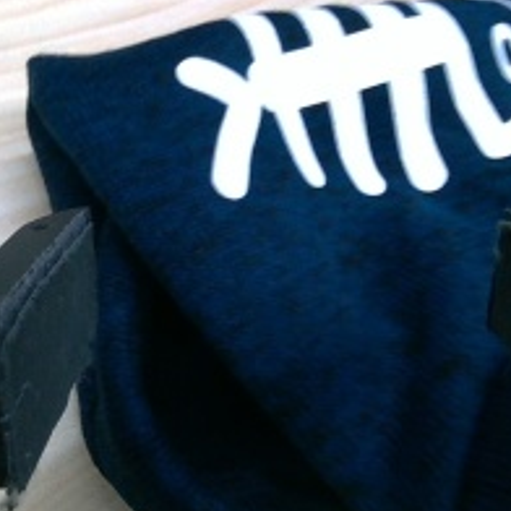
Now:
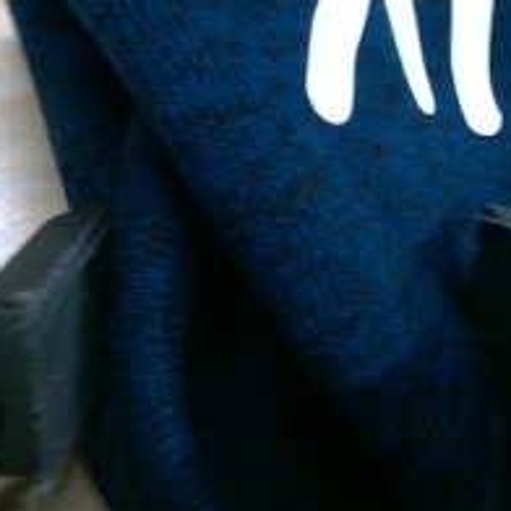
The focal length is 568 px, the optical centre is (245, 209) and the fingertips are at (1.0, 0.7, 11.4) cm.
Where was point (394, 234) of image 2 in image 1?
[289, 265]
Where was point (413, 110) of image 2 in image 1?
[302, 185]
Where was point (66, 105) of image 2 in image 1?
[65, 204]
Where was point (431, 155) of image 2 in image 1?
[322, 212]
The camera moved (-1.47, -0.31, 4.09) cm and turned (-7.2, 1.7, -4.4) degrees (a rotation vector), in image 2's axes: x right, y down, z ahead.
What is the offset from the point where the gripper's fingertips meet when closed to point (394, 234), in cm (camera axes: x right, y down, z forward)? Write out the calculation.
Match in image 1: (289, 265)
Lens distortion: small
Without the rotation = (289, 265) rotated by (7.2, -1.7, 4.4) degrees = (270, 196)
Shift in x = 270 - 394 = -124 px
Pixels from centre = 270 - 245 = 25 px
Depth = (focal length × move right - pixels from centre × move ahead) / shift = (568 × (-1.47) - 25 × 4.09) / (-124) = (-834.96 - 102.25) / (-124) = -937.21 / (-124) = 7.6 cm
Right of the camera = (x - centre x) × depth / focal length = (394 - 245) × 7.6 / 568 = 2.0 cm
Down from the camera = (y - centre y) × depth / focal length = (234 - 209) × 7.6 / 568 = 0.3 cm
From the fingertips = (right, down, depth) - fingertips = (2.0, 0.3, 7.6) - (1.0, 0.7, 11.4) = (1.0, -0.4, -3.8) cm
Between the fingers? maybe
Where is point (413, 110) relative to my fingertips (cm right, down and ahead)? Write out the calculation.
Match in image 1: (302, 185)
Lens distortion: small
Without the rotation = (302, 185) rotated by (7.2, -1.7, 4.4) degrees = (290, 117)
Shift in x = 290 - 413 = -123 px
Pixels from centre = 290 - 245 = 45 px
Depth = (focal length × move right - pixels from centre × move ahead) / shift = (568 × (-1.47) - 45 × 4.09) / (-123) = (-834.96 - 184.05) / (-123) = -1019.01 / (-123) = 8.3 cm
Right of the camera = (x - centre x) × depth / focal length = (413 - 245) × 8.3 / 568 = 2.5 cm
Down from the camera = (y - centre y) × depth / focal length = (110 - 209) × 8.3 / 568 = -1.4 cm
From the fingertips = (right, down, depth) - fingertips = (2.5, -1.4, 8.3) - (1.0, 0.7, 11.4) = (1.5, -2.1, -3.1) cm
Between the fingers? no
